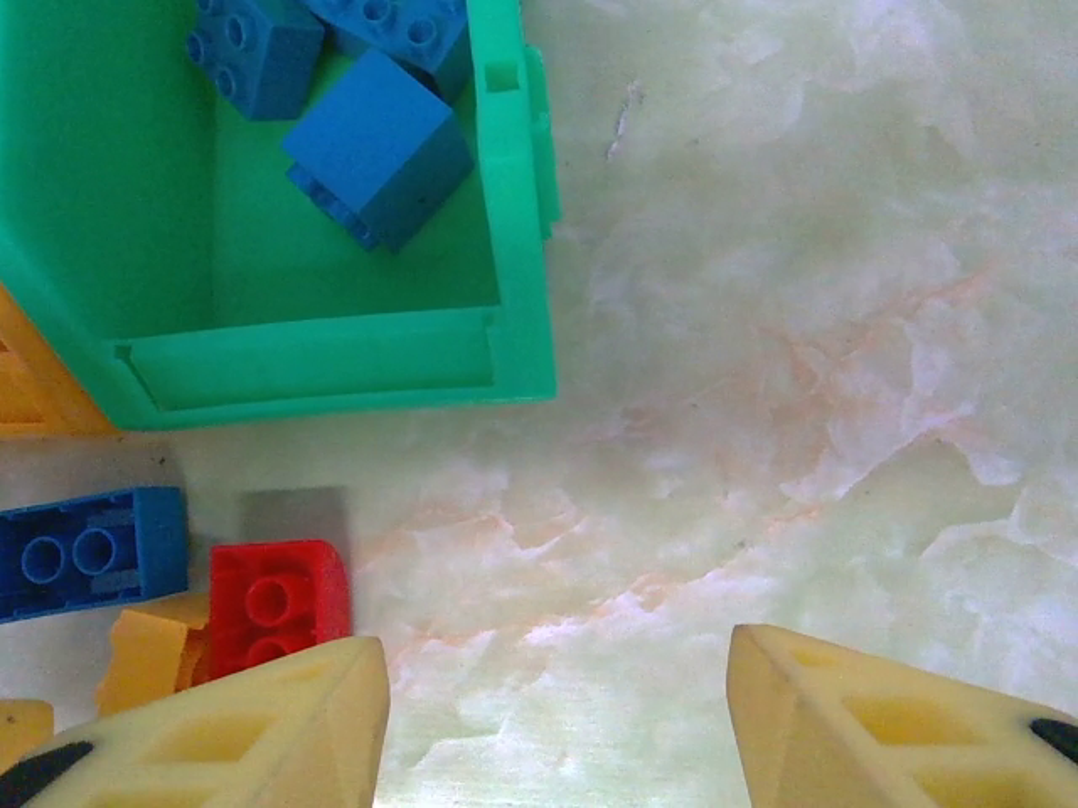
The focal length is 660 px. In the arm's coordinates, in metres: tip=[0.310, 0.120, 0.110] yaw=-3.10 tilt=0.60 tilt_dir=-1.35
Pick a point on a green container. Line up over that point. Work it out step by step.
Green container: at (337, 362)
Spot straight below the gripper: (597, 583)
Error right in the image ≈ -0.060 m
Error up in the image ≈ 0.059 m
Image right, in the arm's axes = (cos(yaw), sin(yaw)) = (cos(-3.10), sin(-3.10)) = (-0.999, -0.042)
Image up, in the arm's axes = (-sin(yaw), cos(yaw)) = (0.042, -0.999)
Move = error right × image right + error up × image up = -0.060 × (-0.999, -0.042) + 0.059 × (0.042, -0.999) = (0.062, -0.056) m
Goal = tip + move = (0.310, 0.120) + (0.062, -0.056) = (0.372, 0.064) m
Distance to move = √(0.062² + (-0.056)²) = 0.084 m
Lined up to begin with (within 0.02 m)? 0.084 ≥ 0.02, so no
